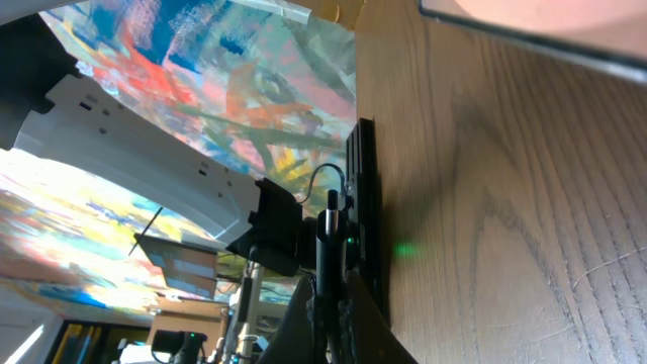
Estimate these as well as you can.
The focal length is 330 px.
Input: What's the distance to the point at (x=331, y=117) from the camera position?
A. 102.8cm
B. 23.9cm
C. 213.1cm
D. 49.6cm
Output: A
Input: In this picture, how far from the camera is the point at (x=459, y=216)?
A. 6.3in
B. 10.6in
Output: B
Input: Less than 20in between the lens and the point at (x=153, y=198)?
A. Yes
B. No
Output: A
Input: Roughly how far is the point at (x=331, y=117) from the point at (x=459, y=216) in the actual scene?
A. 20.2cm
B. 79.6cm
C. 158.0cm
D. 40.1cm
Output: B
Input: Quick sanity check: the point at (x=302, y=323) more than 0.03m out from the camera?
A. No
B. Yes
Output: B
